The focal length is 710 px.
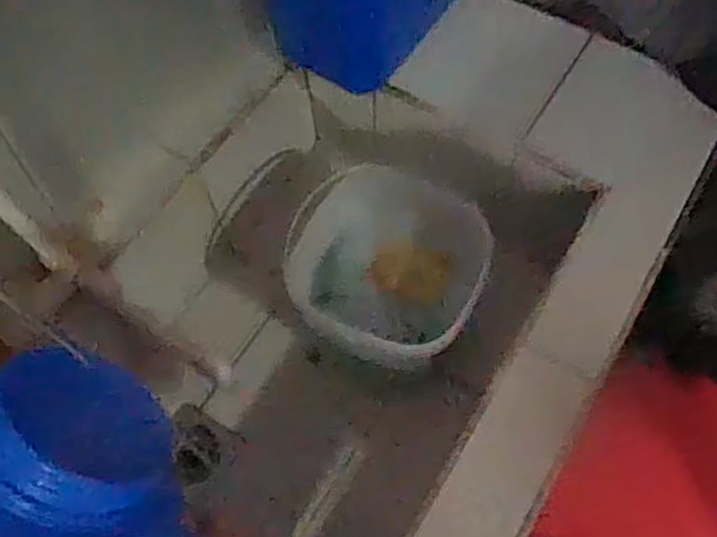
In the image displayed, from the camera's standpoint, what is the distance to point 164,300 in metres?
0.90

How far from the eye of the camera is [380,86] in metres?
0.91

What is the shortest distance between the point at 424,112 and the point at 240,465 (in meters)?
0.48

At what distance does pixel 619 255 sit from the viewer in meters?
0.75

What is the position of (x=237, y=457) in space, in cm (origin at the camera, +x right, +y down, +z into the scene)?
(-14.8, 23.2, 86.9)

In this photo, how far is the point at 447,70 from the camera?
0.97 m

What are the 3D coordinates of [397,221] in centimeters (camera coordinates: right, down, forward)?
(4.8, -5.7, 87.4)

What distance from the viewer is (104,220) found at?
2.562ft

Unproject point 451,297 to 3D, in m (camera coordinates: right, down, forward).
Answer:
(0.110, 0.035, 0.845)

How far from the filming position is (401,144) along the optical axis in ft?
2.87

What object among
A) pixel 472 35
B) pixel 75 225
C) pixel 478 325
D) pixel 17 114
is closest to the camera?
pixel 17 114

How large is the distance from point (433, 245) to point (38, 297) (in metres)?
0.44

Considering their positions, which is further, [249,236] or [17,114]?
[249,236]

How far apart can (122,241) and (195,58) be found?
0.732 feet

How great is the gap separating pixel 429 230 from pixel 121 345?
0.40 m

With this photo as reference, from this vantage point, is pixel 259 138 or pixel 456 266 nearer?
pixel 456 266

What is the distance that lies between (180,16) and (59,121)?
178 millimetres

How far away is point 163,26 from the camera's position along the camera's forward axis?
0.77 meters

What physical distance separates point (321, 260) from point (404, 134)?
0.611 ft

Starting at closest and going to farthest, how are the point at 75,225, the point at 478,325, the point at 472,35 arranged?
1. the point at 75,225
2. the point at 478,325
3. the point at 472,35

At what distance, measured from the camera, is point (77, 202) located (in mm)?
750

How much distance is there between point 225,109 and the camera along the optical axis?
85.5 cm

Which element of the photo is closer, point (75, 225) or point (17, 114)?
point (17, 114)
